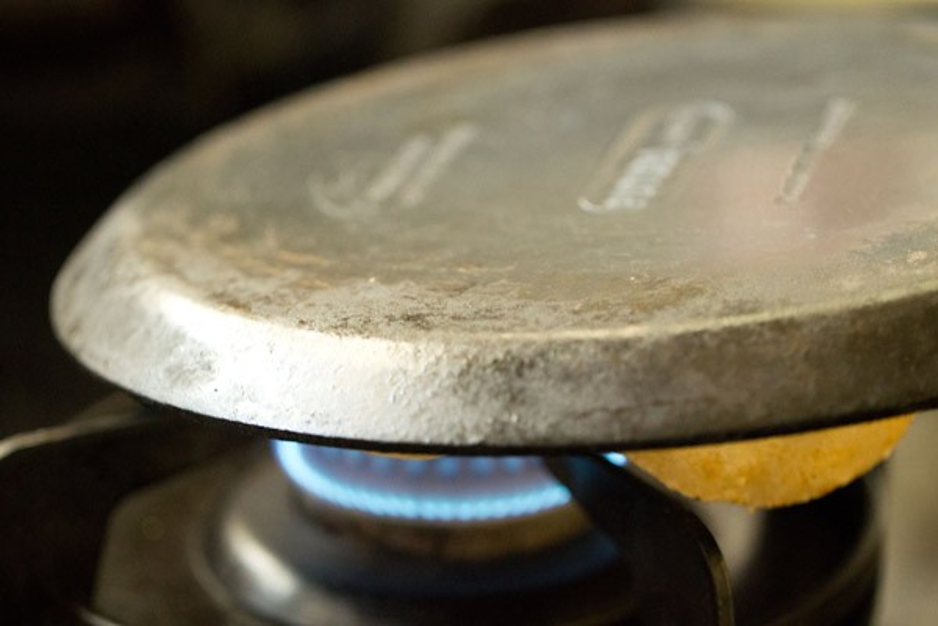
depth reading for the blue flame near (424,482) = 0.48 m.
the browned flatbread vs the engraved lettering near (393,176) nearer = The browned flatbread.
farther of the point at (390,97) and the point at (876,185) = The point at (390,97).
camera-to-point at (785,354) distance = 0.38 m.
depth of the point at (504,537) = 0.48 m.
